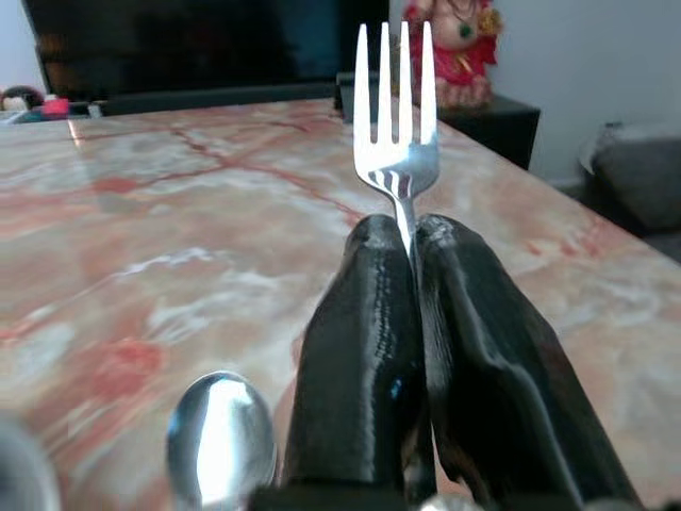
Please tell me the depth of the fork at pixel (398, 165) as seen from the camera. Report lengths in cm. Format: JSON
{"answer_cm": 11.4}
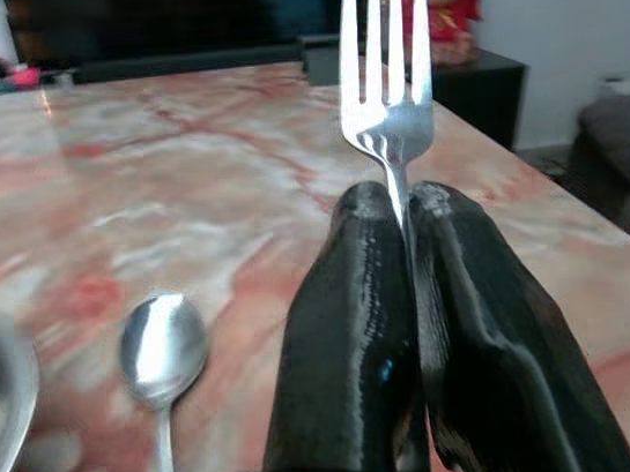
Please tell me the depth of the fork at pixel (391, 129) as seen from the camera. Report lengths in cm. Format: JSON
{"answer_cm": 11.3}
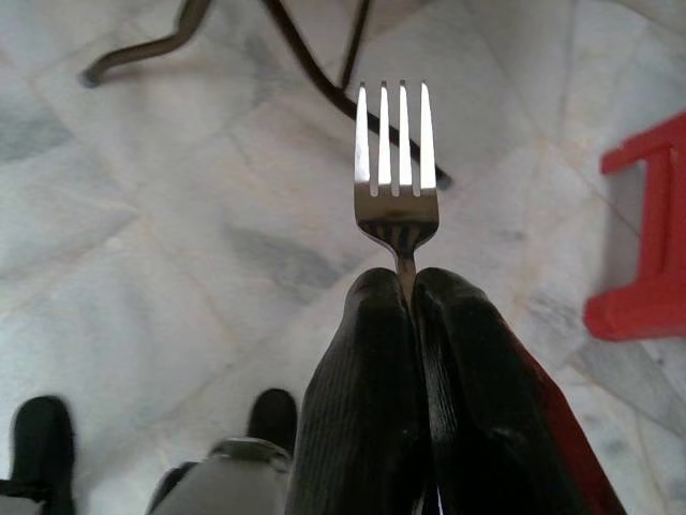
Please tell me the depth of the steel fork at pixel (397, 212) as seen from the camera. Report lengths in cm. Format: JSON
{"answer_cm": 11.5}
